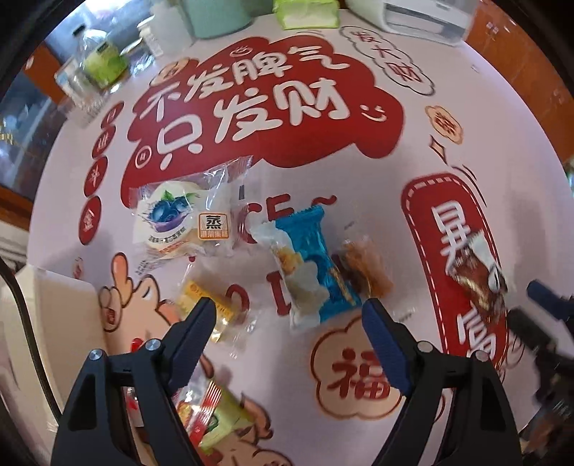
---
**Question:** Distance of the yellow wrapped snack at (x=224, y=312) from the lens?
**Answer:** 13.4cm

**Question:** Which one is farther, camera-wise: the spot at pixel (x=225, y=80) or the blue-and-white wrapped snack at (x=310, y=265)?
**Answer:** the spot at pixel (x=225, y=80)

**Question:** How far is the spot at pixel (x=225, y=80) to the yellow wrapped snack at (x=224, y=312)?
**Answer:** 25.7cm

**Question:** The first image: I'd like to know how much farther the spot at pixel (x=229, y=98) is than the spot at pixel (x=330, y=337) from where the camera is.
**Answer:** 5.9cm

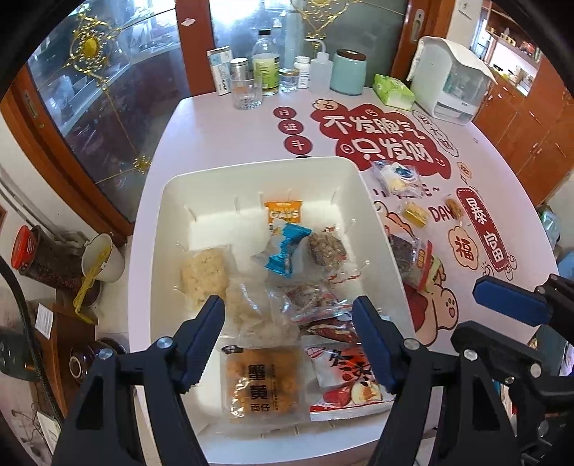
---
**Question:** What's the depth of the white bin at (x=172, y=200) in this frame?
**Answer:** 24.7cm

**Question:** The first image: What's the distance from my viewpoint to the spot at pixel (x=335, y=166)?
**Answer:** 16.7cm

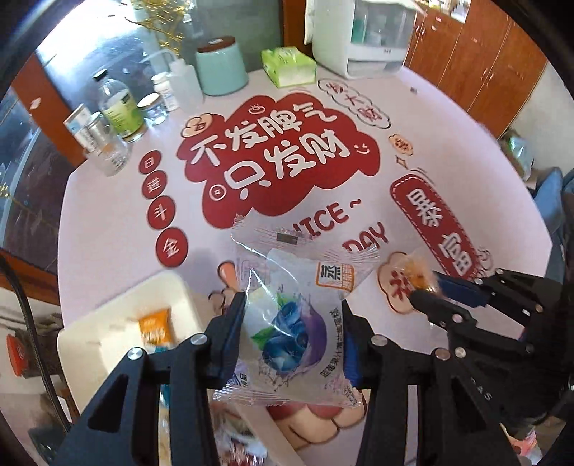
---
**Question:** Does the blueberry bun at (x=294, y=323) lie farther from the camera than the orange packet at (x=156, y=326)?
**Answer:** no

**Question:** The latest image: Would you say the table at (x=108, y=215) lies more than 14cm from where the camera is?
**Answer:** yes

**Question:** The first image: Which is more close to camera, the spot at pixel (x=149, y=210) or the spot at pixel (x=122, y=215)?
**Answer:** the spot at pixel (x=149, y=210)

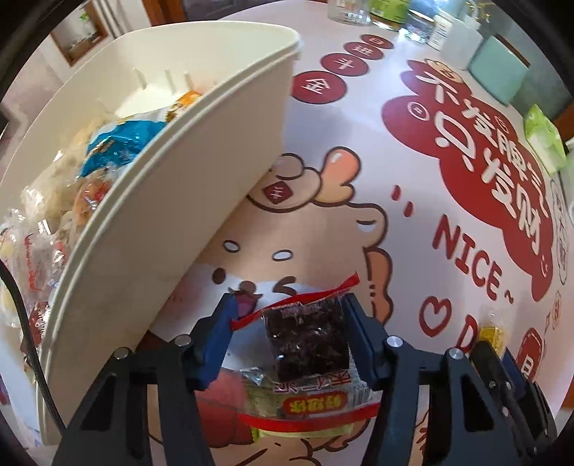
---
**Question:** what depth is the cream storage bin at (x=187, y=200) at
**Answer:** 8.0cm

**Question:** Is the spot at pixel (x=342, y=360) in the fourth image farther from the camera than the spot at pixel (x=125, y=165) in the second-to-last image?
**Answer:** no

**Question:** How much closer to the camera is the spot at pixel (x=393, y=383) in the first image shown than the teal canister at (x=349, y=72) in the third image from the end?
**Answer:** 38.7cm

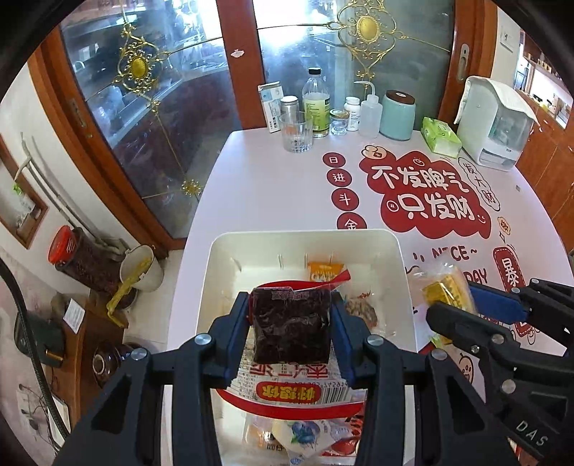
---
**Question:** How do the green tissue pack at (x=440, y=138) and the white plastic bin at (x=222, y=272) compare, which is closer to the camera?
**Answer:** the white plastic bin

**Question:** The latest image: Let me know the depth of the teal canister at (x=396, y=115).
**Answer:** 46.8cm

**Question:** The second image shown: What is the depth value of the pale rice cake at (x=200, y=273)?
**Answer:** 24.1cm

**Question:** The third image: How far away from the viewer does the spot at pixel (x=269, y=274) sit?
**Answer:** 9.9cm

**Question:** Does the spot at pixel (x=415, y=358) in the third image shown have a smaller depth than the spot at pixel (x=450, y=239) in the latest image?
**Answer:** yes

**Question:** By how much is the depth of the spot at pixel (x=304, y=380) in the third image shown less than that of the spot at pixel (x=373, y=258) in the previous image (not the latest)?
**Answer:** 4.4cm

